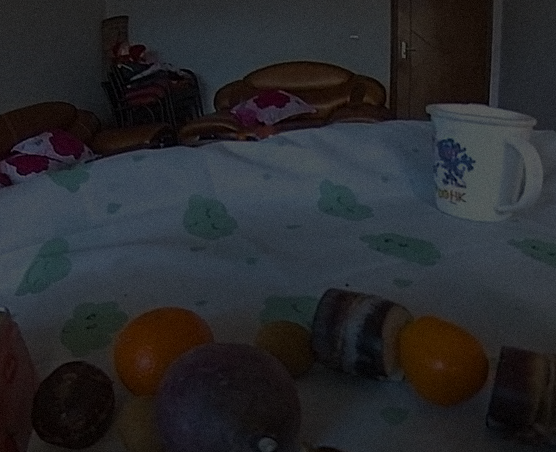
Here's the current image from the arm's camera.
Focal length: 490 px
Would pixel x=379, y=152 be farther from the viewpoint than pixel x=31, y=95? no
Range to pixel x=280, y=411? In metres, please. 0.151
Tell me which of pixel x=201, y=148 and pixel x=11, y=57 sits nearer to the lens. pixel x=201, y=148
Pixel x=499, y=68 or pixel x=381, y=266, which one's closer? pixel x=381, y=266
